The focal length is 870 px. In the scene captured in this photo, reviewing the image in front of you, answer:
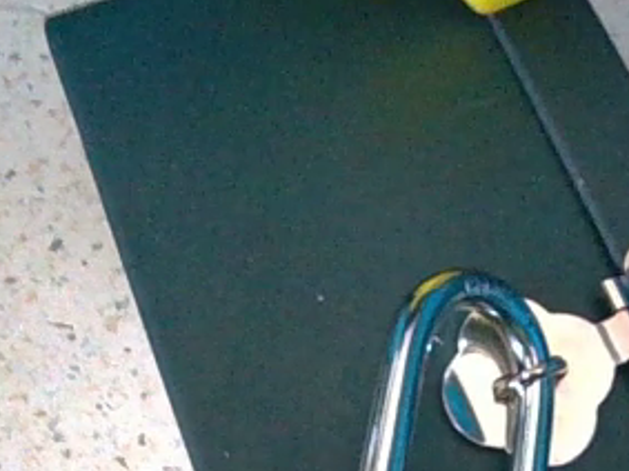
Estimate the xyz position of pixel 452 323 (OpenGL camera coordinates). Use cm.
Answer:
(1.7, -1.1, -10.8)

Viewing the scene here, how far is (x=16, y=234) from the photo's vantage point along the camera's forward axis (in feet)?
0.86

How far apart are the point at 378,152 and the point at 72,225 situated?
0.527ft

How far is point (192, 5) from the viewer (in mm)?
139

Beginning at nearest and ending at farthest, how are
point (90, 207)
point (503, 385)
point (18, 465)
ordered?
point (503, 385)
point (18, 465)
point (90, 207)

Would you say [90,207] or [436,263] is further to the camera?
[90,207]

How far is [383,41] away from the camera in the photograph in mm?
131

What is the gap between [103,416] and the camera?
9.36 inches

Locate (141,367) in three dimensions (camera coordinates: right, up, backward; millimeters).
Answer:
(-47, -37, -243)

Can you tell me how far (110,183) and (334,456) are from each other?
50mm

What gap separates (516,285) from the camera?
0.11 meters

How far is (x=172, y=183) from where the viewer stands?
0.12 m

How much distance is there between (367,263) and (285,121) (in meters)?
0.03

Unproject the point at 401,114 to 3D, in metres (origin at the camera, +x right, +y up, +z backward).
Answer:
(0.012, 0.017, -0.125)

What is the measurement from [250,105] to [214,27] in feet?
0.05

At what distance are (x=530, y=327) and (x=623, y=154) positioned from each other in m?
0.03

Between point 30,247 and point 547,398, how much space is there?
192mm

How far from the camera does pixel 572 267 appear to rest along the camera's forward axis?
0.376ft

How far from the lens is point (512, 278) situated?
4.50 inches

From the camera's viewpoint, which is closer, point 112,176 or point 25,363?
point 112,176

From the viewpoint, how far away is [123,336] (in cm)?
24.7

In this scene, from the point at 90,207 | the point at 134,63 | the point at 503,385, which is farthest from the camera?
the point at 90,207
